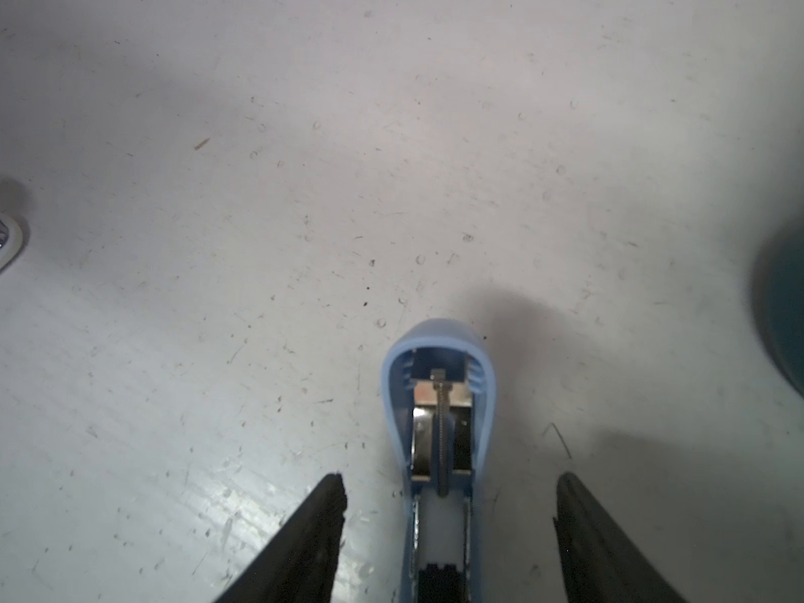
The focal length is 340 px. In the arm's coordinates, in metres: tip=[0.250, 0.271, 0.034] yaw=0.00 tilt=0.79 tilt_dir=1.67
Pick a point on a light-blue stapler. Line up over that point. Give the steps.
Light-blue stapler: pixel (441, 397)
Going straight down, the gripper lands at: (446, 488)
Gap right in the picture ≈ 0.000 m
Gap up in the picture ≈ 0.022 m
Picture right, in the arm's axes = (cos(yaw), sin(yaw)) = (cos(0.00), sin(0.00)) = (1.000, 0.000)
Picture up, in the arm's axes = (-sin(yaw), cos(yaw)) = (0.000, 1.000)
Move = gap right · picture right + gap up · picture up = 0.000 · (1.000, 0.000) + 0.022 · (0.000, 1.000) = (0.000, 0.022) m
Target = tip + move = (0.250, 0.271) + (0.000, 0.022) = (0.250, 0.293) m
Distance to move = √(0.000² + 0.022²) = 0.022 m
Lined up already (within 0.02 m)? 0.022 ≥ 0.02, so no
